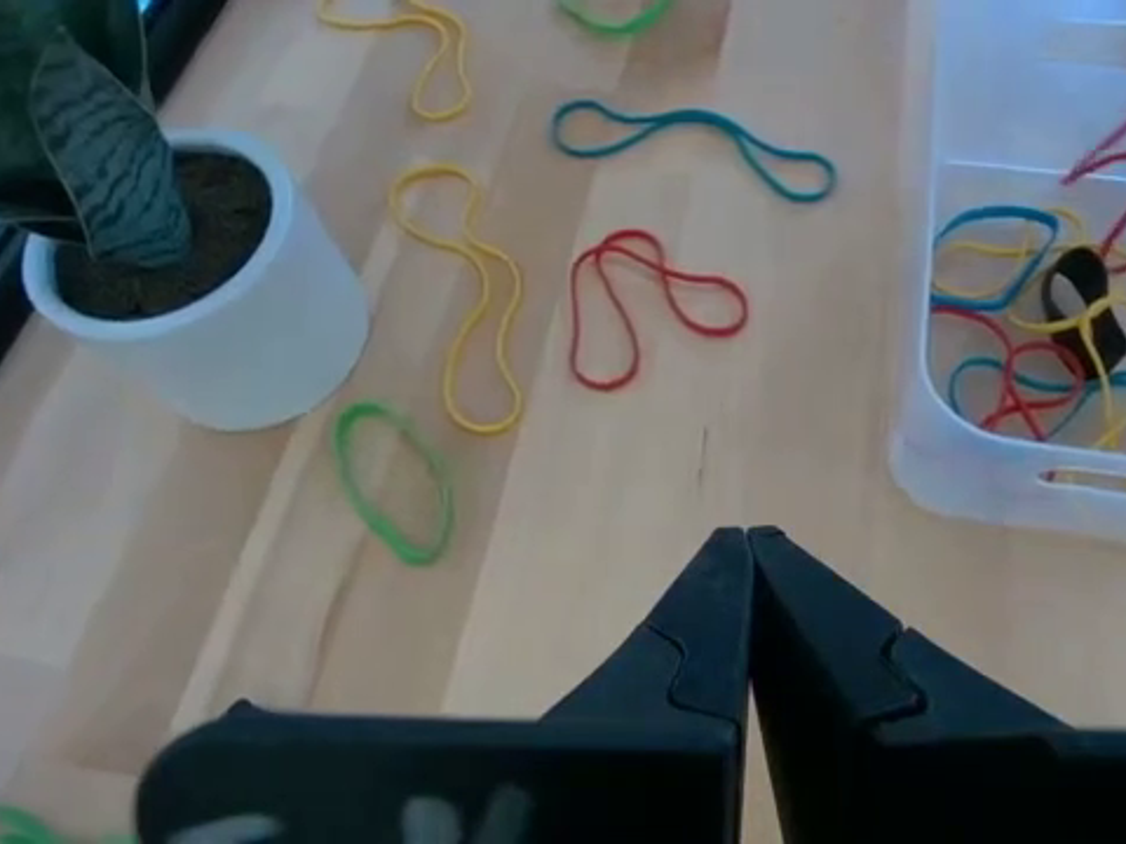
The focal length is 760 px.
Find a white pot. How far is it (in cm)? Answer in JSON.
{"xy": [247, 355], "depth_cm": 27.3}
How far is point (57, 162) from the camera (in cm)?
19.8
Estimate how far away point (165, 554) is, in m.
0.29
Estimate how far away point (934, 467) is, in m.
0.27
